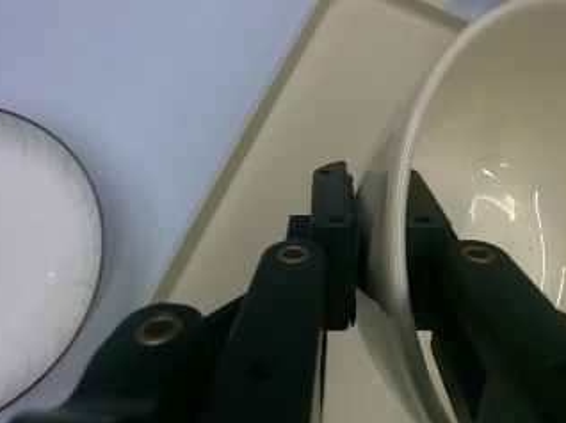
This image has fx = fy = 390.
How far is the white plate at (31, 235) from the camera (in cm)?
21.8
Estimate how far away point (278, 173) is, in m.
0.255
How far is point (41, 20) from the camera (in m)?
0.269
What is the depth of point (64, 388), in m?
0.226
